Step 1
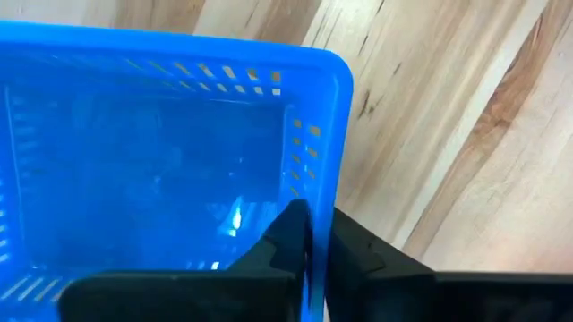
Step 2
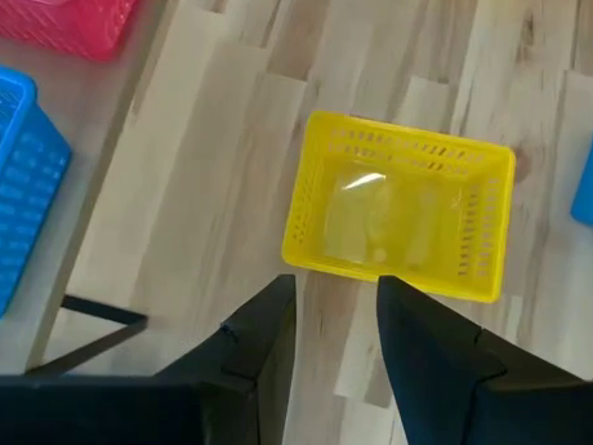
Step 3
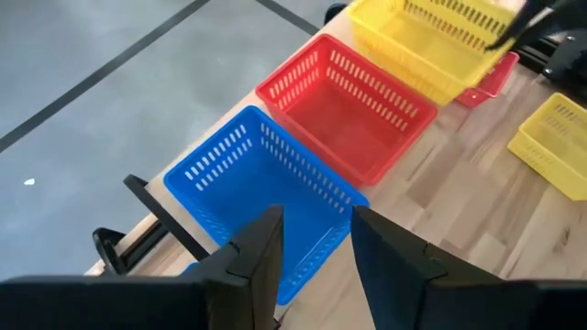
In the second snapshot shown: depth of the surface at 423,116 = 37 centimeters.
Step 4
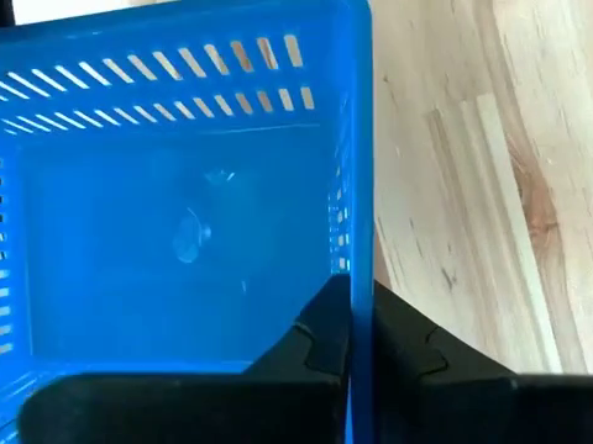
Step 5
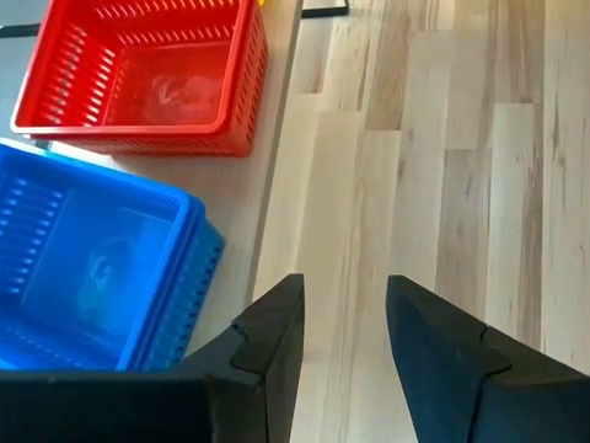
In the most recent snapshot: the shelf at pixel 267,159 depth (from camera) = 27 centimeters.
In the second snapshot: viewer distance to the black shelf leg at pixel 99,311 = 34 centimeters.
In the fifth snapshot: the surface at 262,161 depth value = 28 centimeters.
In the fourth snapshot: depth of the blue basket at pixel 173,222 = 20 centimeters.
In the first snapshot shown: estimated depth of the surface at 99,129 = 13 centimeters.
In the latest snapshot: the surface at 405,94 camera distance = 42 centimeters.
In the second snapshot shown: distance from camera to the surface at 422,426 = 8 centimeters.
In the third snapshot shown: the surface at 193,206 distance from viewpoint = 27 centimeters.
